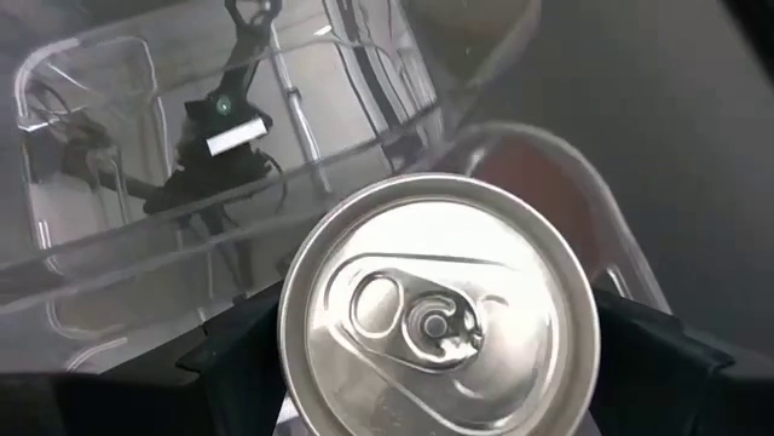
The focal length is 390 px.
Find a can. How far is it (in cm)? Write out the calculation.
Location: (439, 325)
Edges: (279, 304), (594, 304)
Apparent span = 594 - 279 = 315 px
Physical span ≈ 6.0 cm
Distance = focal length × physical span / apparent span = 390 × 6.0 / 315 = 7.4 cm
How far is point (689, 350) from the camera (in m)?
0.07
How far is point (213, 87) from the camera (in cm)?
22.4
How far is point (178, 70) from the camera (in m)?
0.23
